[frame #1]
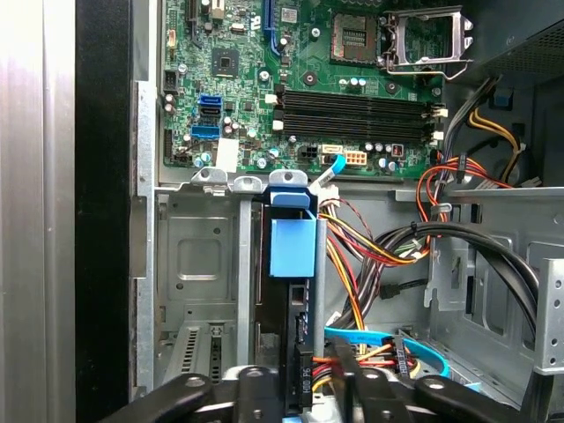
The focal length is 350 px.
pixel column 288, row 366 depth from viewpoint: 16.3 cm
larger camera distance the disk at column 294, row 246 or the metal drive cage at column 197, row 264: the metal drive cage
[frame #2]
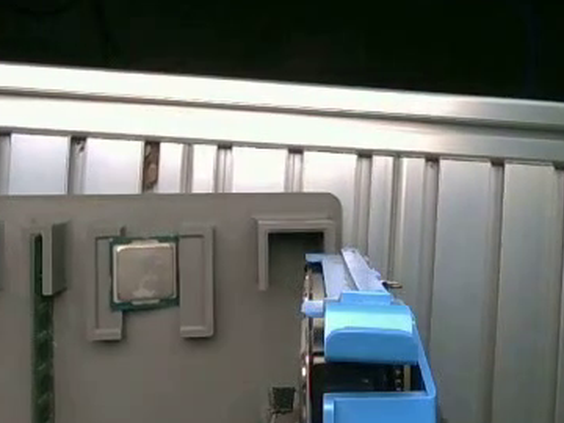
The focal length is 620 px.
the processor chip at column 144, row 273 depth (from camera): 33.3 cm
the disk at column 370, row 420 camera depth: 11.0 cm
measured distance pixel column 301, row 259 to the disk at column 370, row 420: 23.2 cm
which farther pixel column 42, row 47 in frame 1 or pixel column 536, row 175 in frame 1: pixel column 536, row 175 in frame 1
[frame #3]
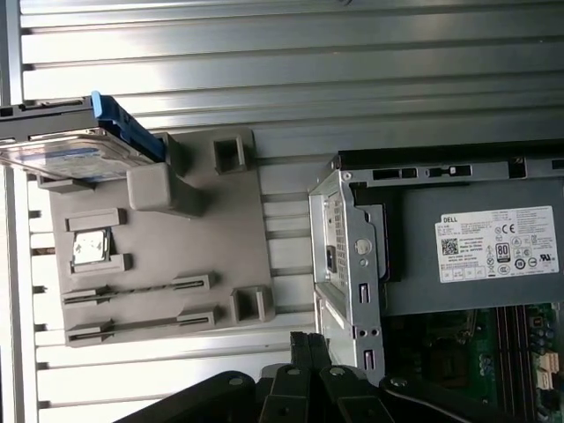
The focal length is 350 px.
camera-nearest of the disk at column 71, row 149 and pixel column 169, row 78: the disk at column 71, row 149
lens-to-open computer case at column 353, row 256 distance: 20.1 cm
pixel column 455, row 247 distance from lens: 21.7 cm
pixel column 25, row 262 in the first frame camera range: 28.6 cm
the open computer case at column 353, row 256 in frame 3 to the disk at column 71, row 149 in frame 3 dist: 20.7 cm
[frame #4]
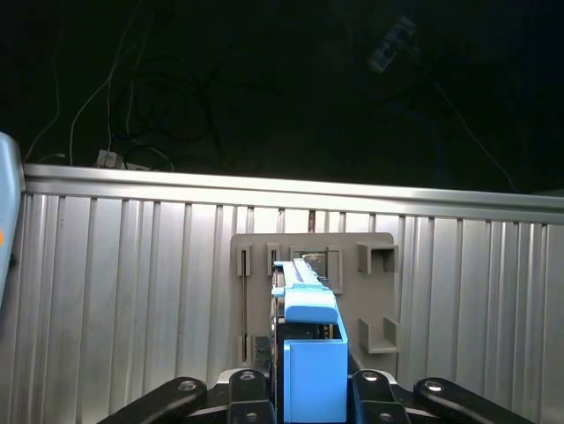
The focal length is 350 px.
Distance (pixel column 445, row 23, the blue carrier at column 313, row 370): 158.4 cm
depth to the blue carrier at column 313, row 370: 11.2 cm
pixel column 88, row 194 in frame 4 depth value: 44.0 cm
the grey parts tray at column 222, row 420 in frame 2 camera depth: 34.6 cm
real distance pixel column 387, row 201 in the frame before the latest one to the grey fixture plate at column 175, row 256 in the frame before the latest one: 23.7 cm
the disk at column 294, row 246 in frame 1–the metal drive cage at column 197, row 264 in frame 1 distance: 16.9 cm
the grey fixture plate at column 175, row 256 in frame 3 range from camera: 36.2 cm
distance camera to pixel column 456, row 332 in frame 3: 35.1 cm
